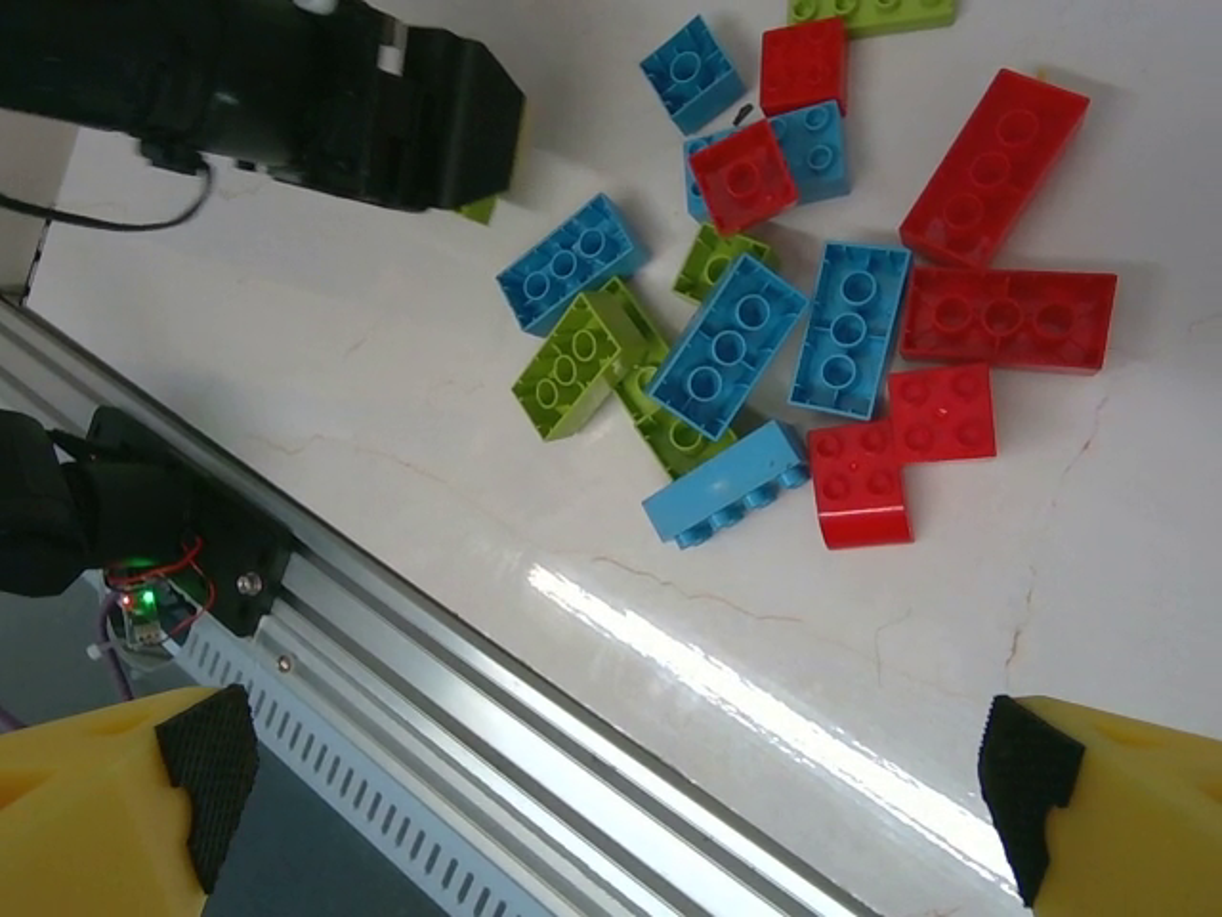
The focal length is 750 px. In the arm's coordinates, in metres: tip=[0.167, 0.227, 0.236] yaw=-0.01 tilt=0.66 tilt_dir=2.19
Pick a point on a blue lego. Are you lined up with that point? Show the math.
Blue lego: at (745, 478)
Spot straight below the gripper: (852, 573)
Offset right in the picture ≈ -0.034 m
Offset up in the picture ≈ 0.038 m
Picture right, in the arm's axes = (cos(yaw), sin(yaw)) = (cos(-0.01), sin(-0.01)) = (1.000, -0.010)
Picture up, in the arm's axes = (-sin(yaw), cos(yaw)) = (0.010, 1.000)
Move = offset right × picture right + offset up × picture up = -0.034 × (1.000, -0.010) + 0.038 × (0.010, 1.000) = (-0.034, 0.038) m
Goal = tip + move = (0.167, 0.227) + (-0.034, 0.038) = (0.133, 0.265) m
Distance to move = √((-0.034)² + 0.038²) = 0.051 m
Lined up (within 0.02 m)? 0.051 ≥ 0.02, so no
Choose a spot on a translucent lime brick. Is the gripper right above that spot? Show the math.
Translucent lime brick: at (711, 247)
Spot straight below the gripper: (852, 573)
Offset right in the picture ≈ -0.052 m
Offset up in the picture ≈ 0.133 m
Picture right, in the arm's axes = (cos(yaw), sin(yaw)) = (cos(-0.01), sin(-0.01)) = (1.000, -0.010)
Picture up, in the arm's axes = (-sin(yaw), cos(yaw)) = (0.010, 1.000)
Move = offset right × picture right + offset up × picture up = -0.052 × (1.000, -0.010) + 0.133 × (0.010, 1.000) = (-0.051, 0.134) m
Goal = tip + move = (0.167, 0.227) + (-0.051, 0.134) = (0.116, 0.361) m
Distance to move = √((-0.051)² + 0.134²) = 0.143 m
Lined up (within 0.02 m)? 0.143 ≥ 0.02, so no
